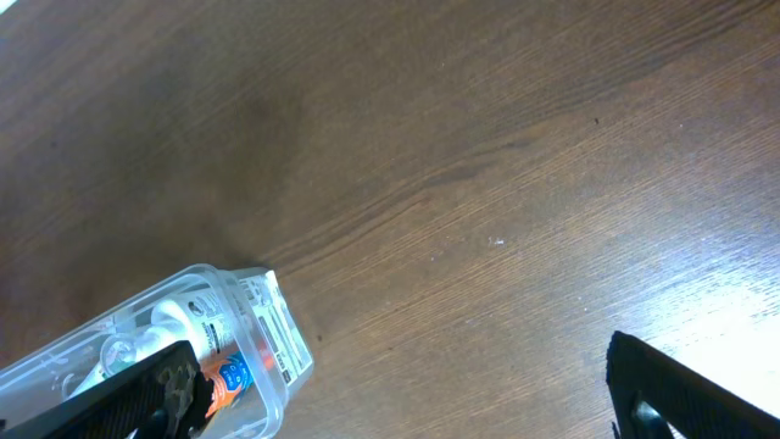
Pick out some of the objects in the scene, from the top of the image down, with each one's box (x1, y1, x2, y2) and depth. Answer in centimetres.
clear plastic container: [0, 265, 313, 439]; 30.5 cm
white bottle: [151, 289, 238, 365]; 29.0 cm

